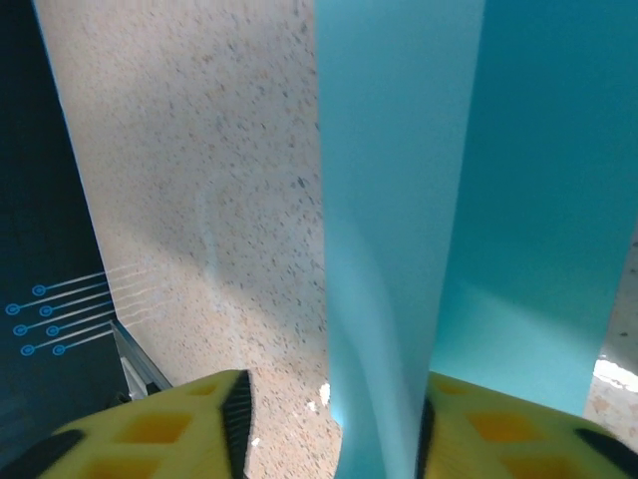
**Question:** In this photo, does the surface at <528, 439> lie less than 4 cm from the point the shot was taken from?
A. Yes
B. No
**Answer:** B

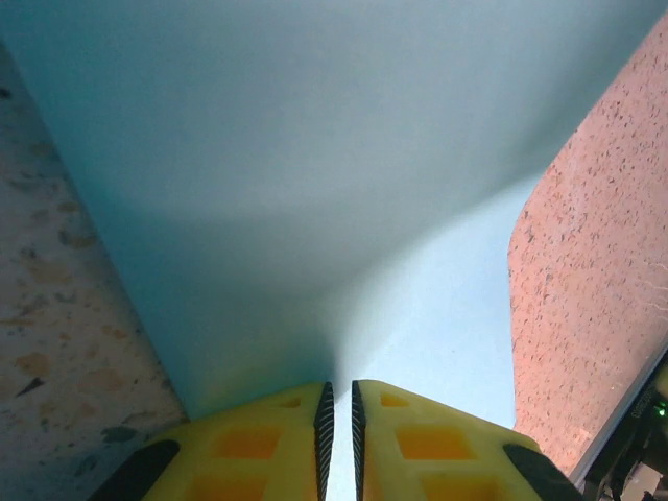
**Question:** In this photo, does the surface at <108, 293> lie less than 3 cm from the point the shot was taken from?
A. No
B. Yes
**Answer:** A

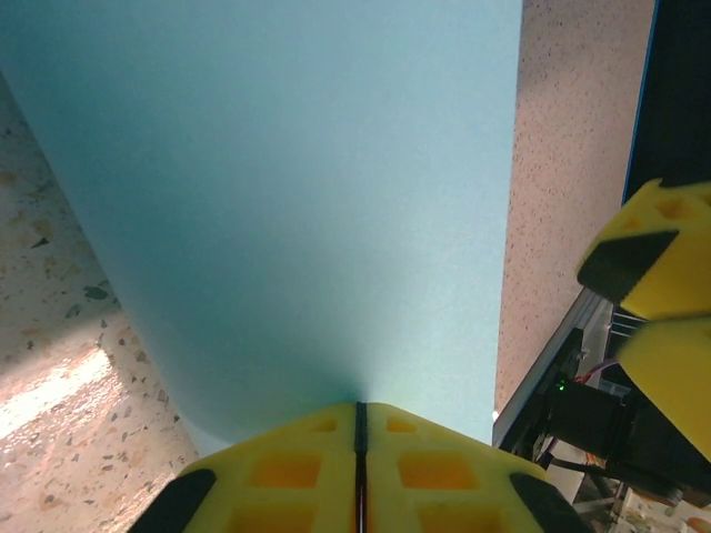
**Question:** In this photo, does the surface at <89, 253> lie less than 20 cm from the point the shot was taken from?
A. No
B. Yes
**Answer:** B

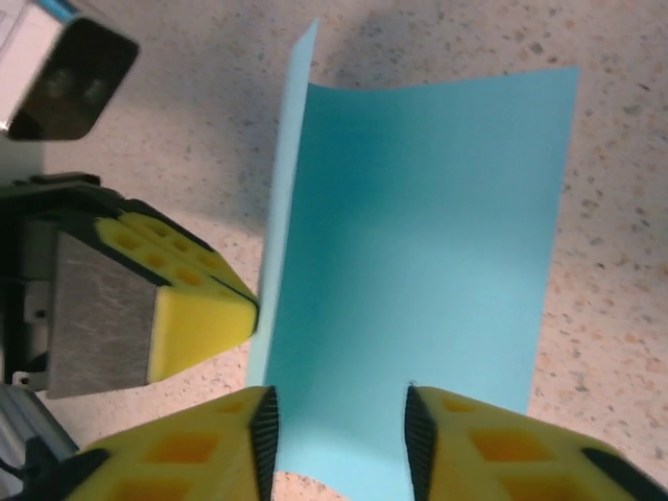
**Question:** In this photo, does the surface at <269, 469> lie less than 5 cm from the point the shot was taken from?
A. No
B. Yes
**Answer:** A

